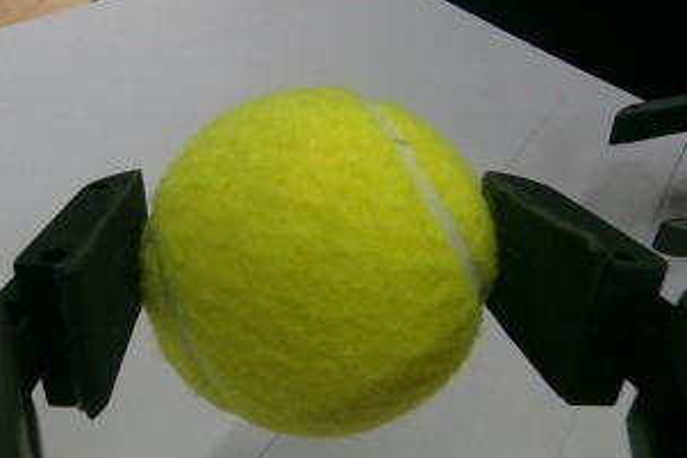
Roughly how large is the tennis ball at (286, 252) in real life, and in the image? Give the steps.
Actual span ≈ 6.4 cm
Edge pixels: (152, 210), (482, 314)
Span in the image = √((482 - 152)² + (314 - 210)²) = 346 px
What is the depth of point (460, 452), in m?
0.197
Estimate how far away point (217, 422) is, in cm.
18.6
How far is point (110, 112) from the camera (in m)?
0.284
